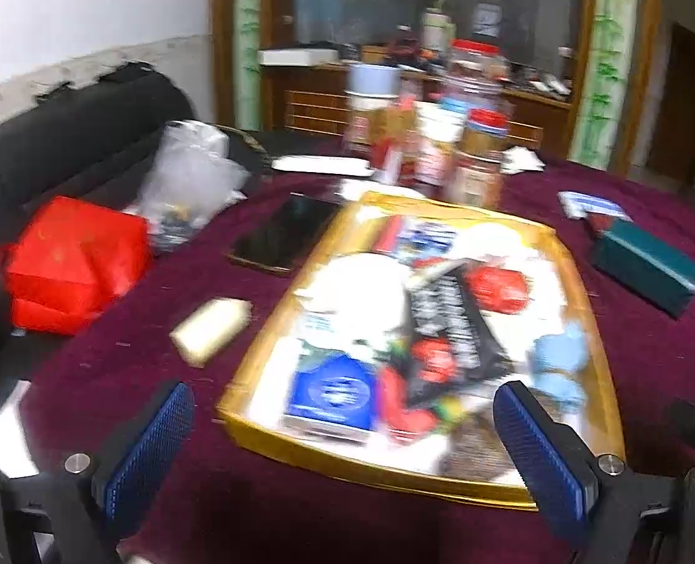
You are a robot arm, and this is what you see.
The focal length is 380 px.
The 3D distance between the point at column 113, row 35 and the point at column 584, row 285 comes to 1652 millimeters.
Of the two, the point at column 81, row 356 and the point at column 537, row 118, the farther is the point at column 537, row 118.
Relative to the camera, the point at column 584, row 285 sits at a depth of 375 millimeters.
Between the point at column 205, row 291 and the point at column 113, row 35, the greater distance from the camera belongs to the point at column 113, row 35.
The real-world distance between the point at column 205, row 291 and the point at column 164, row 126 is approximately 1188 millimeters.
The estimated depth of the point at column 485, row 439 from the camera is 188 millimeters.
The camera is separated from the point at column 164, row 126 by 1217 millimeters.
